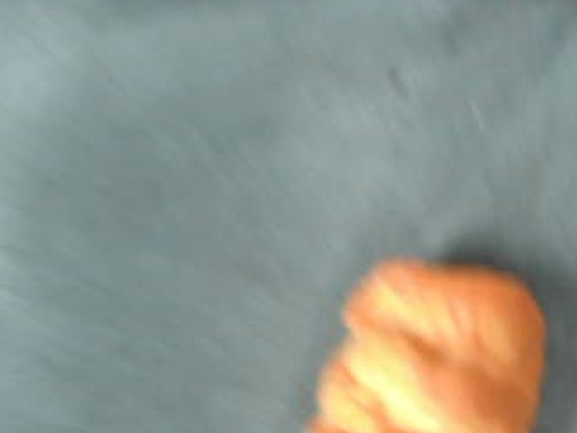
pixel (40, 416) → pixel (506, 184) length (millimetres) ... 183
pixel (326, 285) camera depth (millimetres) ... 265
lens-to-pixel (442, 296) distance (millimetres) ... 215
